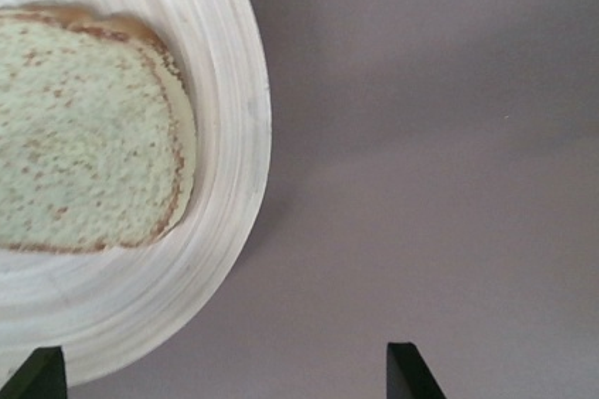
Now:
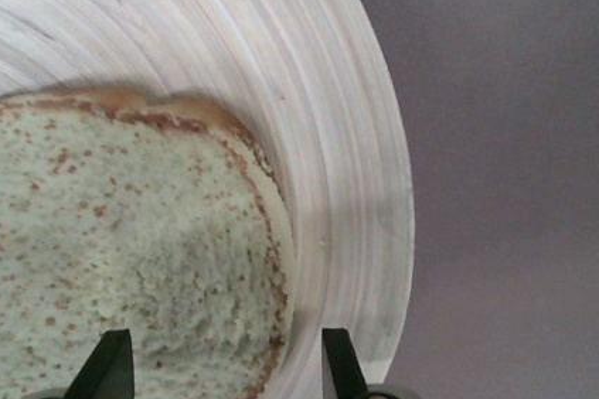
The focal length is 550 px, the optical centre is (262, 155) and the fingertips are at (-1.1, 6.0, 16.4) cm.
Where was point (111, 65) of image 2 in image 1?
out of view
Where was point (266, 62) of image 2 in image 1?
out of view
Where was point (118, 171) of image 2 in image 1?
[69, 66]
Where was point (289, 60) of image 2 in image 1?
out of view
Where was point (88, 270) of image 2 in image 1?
[50, 136]
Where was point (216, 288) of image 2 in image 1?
[135, 151]
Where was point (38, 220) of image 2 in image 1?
[16, 98]
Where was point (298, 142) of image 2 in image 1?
[196, 52]
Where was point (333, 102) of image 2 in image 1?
[217, 26]
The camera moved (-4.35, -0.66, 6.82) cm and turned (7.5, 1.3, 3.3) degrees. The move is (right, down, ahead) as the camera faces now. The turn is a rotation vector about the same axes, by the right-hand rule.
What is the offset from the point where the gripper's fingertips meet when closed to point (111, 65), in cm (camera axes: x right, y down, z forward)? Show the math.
In image 1: out of view, so can't triangulate
Estimated depth ~ 15.9 cm
Right of the camera = (x - centre x) * depth / focal length = (111 - 262) * 15.9 / 550 = -4.4 cm
Down from the camera = (y - centre y) * depth / focal length = (65 - 155) * 15.9 / 550 = -2.6 cm
Offset = (right, down, depth) - fingertips = (-4.4, -2.6, 15.9) - (-1.1, 6.0, 16.4) = (-3.3, -8.6, -0.5) cm
Would the fingertips close on that exact spot? no
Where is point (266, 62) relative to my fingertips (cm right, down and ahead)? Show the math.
In image 1: out of view, so can't triangulate
Estimated depth ~ 14.9 cm
Right of the camera = (x - centre x) * depth / focal length = (266 - 262) * 14.9 / 550 = 0.1 cm
Down from the camera = (y - centre y) * depth / focal length = (62 - 155) * 14.9 / 550 = -2.5 cm
Offset = (right, down, depth) - fingertips = (0.1, -2.5, 14.9) - (-1.1, 6.0, 16.4) = (1.2, -8.5, -1.5) cm
Would the fingertips close on that exact spot? no
